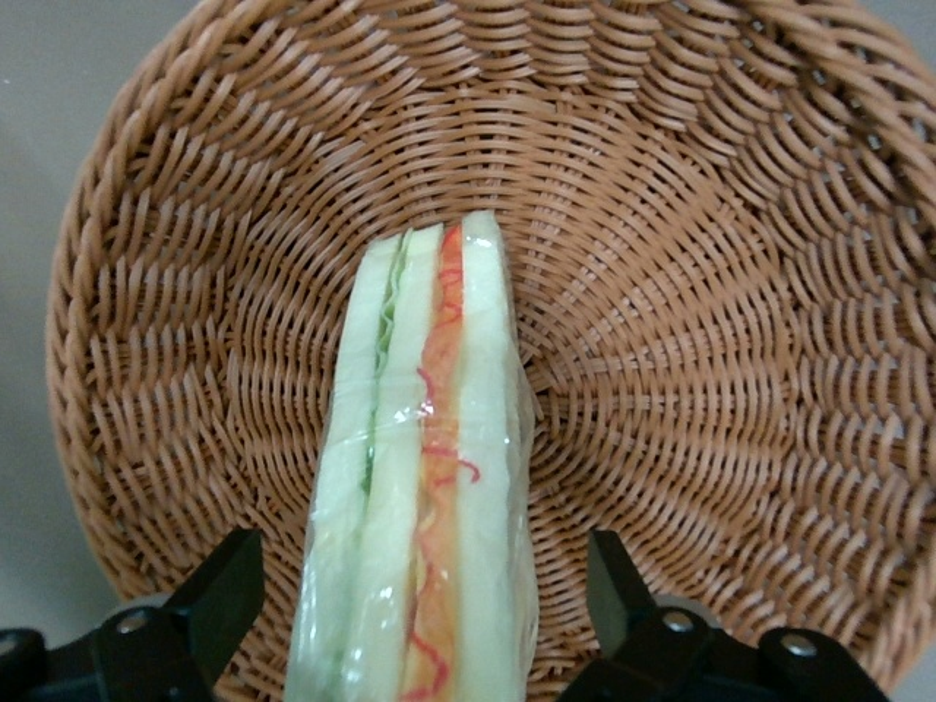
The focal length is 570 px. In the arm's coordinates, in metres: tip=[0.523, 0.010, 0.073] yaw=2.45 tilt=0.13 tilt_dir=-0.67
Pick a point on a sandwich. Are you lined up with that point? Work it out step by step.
Sandwich: pixel (424, 439)
Going straight down, the gripper lands at: (429, 540)
Offset right in the picture ≈ 0.003 m
Offset up in the picture ≈ 0.036 m
Picture right, in the arm's axes = (cos(yaw), sin(yaw)) = (cos(2.45), sin(2.45)) = (-0.770, 0.638)
Picture up, in the arm's axes = (-sin(yaw), cos(yaw)) = (-0.638, -0.770)
Move = offset right · picture right + offset up · picture up = 0.003 · (-0.770, 0.638) + 0.036 · (-0.638, -0.770) = (-0.025, -0.026) m
Goal = tip + move = (0.523, 0.010) + (-0.025, -0.026) = (0.498, -0.016) m
Length of the move = √((-0.025)² + (-0.026)²) = 0.036 m
Lined up (within 0.02 m)? 0.036 ≥ 0.02, so no
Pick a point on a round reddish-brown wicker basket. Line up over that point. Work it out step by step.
Round reddish-brown wicker basket: pixel (702, 293)
Going straight down, the gripper lands at: (429, 540)
Offset right in the picture ≈ 0.085 m
Offset up in the picture ≈ 0.068 m
Picture right, in the arm's axes = (cos(yaw), sin(yaw)) = (cos(2.45), sin(2.45)) = (-0.770, 0.638)
Picture up, in the arm's axes = (-sin(yaw), cos(yaw)) = (-0.638, -0.770)
Move = offset right · picture right + offset up · picture up = 0.085 · (-0.770, 0.638) + 0.068 · (-0.638, -0.770) = (-0.109, 0.002) m
Goal = tip + move = (0.523, 0.010) + (-0.109, 0.002) = (0.414, 0.012) m
Length of the move = √((-0.109)² + 0.002²) = 0.109 m
Lined up to begin with (within 0.02 m)? 0.109 ≥ 0.02, so no
